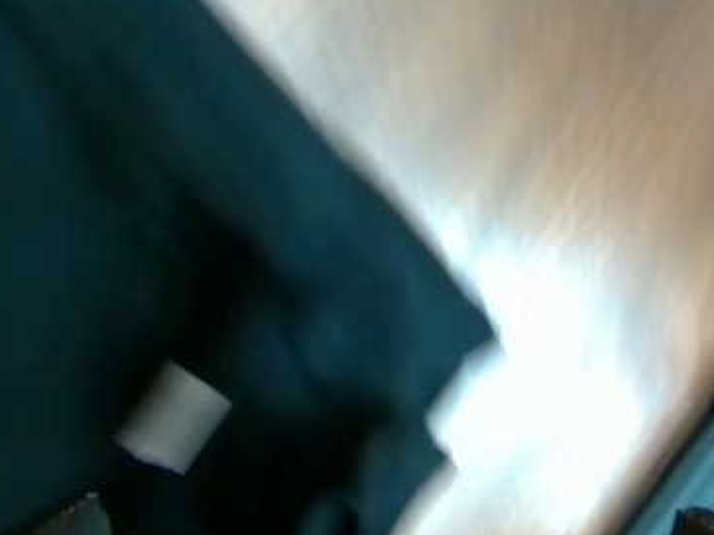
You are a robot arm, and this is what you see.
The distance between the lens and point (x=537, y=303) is 12.2 inches.
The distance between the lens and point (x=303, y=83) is 9.9 inches.
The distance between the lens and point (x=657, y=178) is 12.4 inches.
